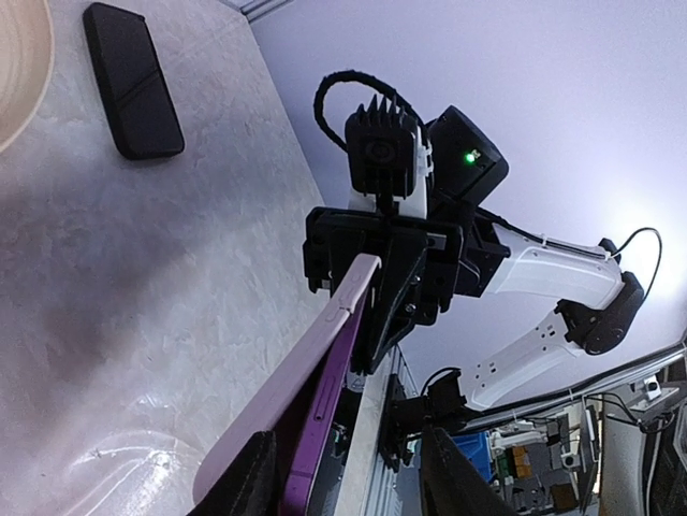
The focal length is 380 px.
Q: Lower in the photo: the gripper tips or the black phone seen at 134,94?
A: the gripper tips
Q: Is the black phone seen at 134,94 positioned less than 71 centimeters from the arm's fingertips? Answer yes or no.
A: yes
